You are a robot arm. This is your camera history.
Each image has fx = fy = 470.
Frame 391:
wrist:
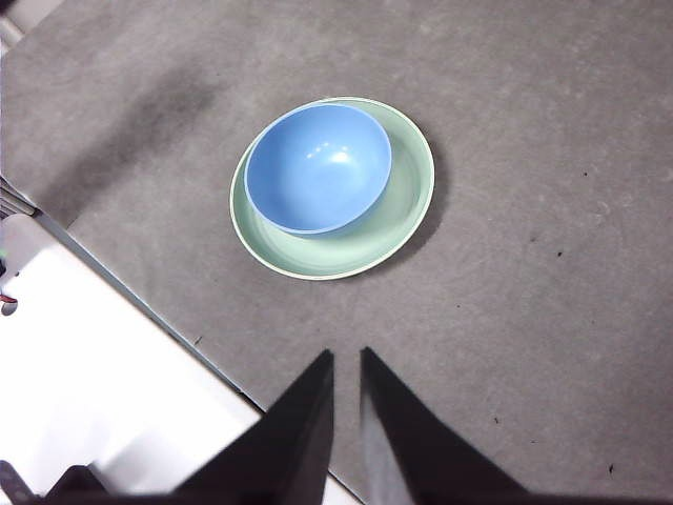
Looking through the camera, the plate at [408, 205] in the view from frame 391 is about 18 inches away.
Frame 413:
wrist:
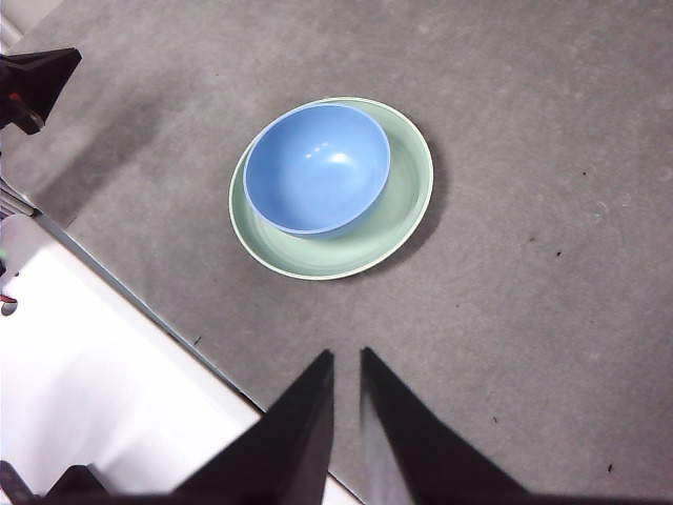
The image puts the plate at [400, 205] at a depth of 18 inches.
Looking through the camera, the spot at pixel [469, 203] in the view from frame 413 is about 17 inches away.
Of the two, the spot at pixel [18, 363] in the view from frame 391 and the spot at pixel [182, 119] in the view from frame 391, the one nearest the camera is the spot at pixel [18, 363] in the view from frame 391.
